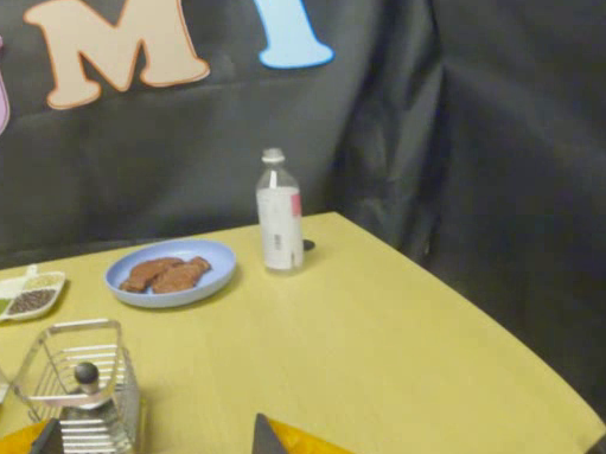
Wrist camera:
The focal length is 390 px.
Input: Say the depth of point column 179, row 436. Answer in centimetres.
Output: 28 cm
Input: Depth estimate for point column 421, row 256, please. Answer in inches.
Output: 41 in
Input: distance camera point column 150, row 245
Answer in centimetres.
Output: 63 cm
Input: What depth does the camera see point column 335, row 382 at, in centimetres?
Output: 36 cm
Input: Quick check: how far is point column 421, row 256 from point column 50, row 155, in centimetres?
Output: 96 cm
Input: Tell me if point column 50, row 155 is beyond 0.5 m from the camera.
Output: yes
